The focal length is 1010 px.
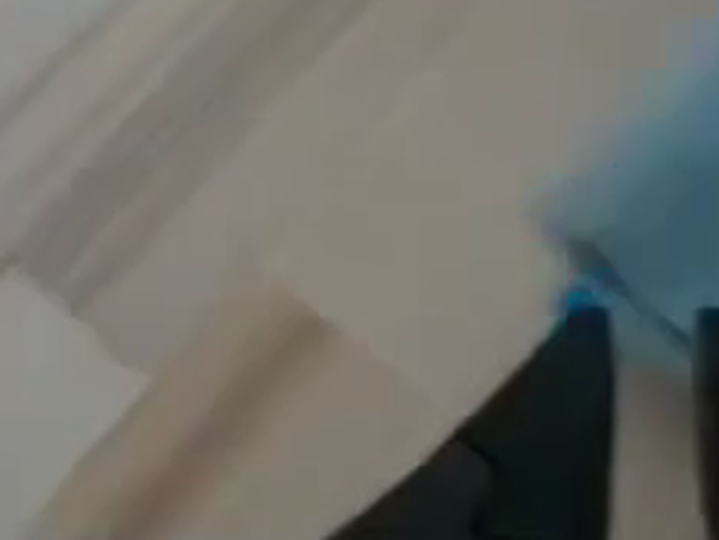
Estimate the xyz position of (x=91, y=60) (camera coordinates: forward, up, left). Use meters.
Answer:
(0.229, 0.045, 0.056)

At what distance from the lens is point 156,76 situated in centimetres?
22.1

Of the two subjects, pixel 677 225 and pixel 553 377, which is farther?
pixel 677 225

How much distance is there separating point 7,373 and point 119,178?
1.65 inches

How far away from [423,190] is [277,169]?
0.100 feet

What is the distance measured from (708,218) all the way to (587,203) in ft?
0.081

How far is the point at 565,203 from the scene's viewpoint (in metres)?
0.179

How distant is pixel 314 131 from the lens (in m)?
0.203

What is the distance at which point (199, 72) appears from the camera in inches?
8.59

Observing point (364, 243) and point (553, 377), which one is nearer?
point (553, 377)

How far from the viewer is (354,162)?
0.197 metres

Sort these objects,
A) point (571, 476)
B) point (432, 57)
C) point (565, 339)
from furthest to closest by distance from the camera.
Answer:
point (432, 57)
point (565, 339)
point (571, 476)

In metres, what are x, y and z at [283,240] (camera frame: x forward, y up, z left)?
(0.195, 0.006, 0.013)

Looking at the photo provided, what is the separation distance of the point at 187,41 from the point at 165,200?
38mm

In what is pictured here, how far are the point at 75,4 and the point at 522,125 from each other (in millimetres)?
110

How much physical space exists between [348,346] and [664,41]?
8.3 centimetres

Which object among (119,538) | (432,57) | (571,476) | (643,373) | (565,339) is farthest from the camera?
(432,57)

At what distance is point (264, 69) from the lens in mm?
213

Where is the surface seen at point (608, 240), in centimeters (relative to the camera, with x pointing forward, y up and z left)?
(16.7, 0.5, -4.2)

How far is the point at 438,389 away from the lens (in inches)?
6.81

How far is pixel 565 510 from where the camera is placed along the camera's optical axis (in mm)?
63

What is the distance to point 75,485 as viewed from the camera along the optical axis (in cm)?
18.8

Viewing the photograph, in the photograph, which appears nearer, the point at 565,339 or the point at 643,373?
the point at 565,339
